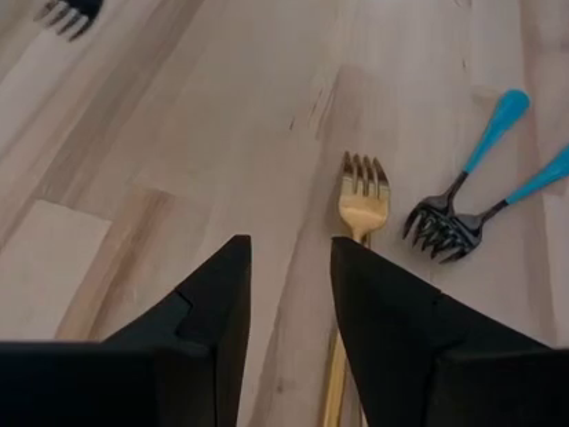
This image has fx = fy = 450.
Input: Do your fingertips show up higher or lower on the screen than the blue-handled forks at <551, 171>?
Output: lower
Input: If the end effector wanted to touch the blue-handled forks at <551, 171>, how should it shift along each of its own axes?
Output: 17.6 cm to the right, 3.3 cm down, 16.9 cm forward
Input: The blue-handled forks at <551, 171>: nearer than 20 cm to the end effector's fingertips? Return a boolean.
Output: false
